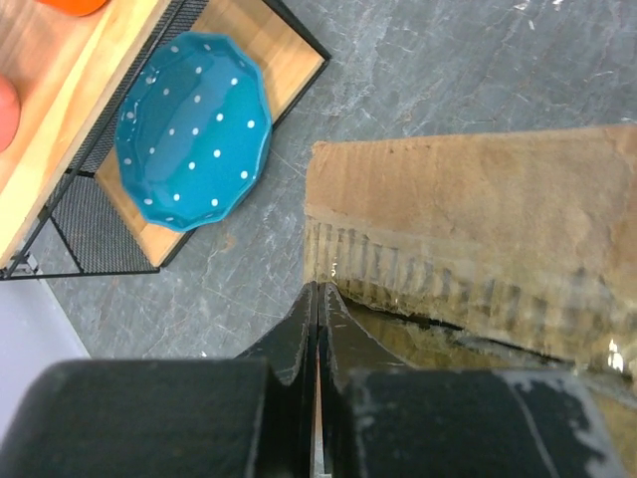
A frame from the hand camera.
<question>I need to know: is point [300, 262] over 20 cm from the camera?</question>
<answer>Yes.</answer>
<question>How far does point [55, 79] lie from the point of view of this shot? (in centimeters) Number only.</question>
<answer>26.9</answer>
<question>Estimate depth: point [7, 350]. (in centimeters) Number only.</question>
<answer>50.9</answer>
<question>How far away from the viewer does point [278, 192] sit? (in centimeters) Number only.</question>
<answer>38.7</answer>
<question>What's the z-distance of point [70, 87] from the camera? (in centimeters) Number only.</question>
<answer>26.2</answer>
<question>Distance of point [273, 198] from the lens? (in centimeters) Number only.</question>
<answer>39.0</answer>
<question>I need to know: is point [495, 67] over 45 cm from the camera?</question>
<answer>No.</answer>
